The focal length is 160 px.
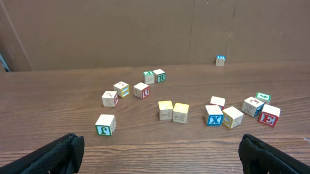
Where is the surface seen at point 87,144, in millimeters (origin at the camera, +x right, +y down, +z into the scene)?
(-131, 110, 299)

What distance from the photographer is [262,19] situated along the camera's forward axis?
0.550 metres

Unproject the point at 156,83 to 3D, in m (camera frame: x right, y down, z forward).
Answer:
(0.002, -0.011, 0.496)

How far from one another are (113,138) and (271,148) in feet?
0.932

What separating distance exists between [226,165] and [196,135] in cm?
7.4

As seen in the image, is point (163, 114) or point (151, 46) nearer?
point (163, 114)

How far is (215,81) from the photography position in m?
0.499

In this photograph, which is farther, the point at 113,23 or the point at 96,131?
the point at 113,23

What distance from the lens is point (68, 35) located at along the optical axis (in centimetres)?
57.3

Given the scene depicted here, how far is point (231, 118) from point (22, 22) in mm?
727

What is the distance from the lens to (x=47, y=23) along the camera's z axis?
0.551 meters

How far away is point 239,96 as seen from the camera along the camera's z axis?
16.60 inches

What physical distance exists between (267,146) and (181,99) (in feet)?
1.125

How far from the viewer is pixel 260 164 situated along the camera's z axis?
0.076m

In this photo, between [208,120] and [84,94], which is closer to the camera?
[208,120]

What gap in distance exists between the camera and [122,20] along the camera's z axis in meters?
0.546

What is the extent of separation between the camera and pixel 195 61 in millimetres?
625
